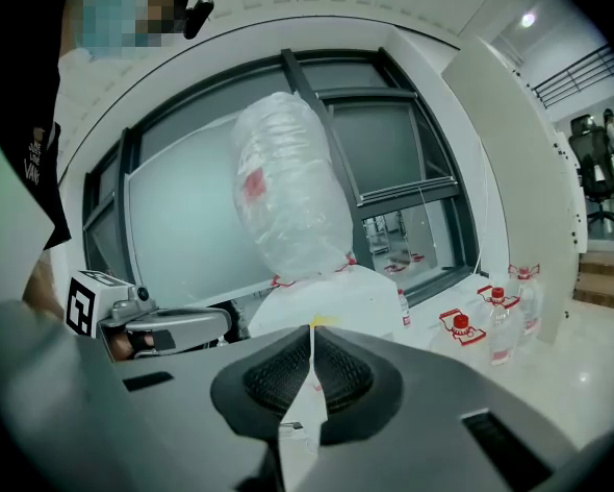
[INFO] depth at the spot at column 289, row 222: 28.5 centimetres
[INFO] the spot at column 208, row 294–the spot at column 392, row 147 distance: 173.2 centimetres
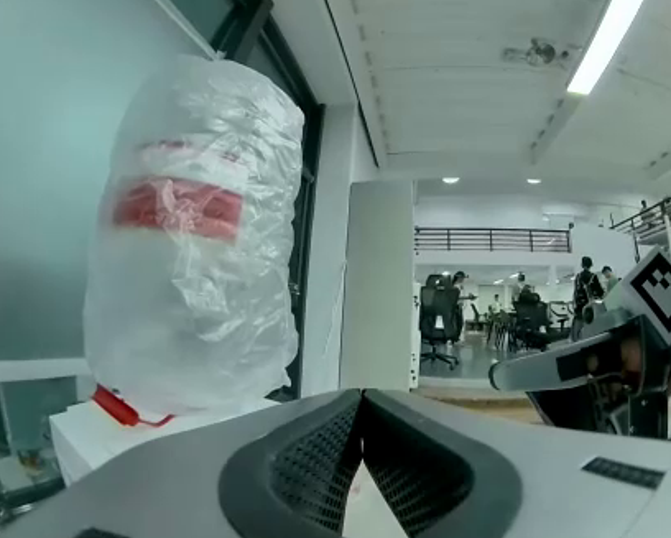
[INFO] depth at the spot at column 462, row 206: 488.7 centimetres
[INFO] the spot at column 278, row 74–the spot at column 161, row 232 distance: 194.2 centimetres
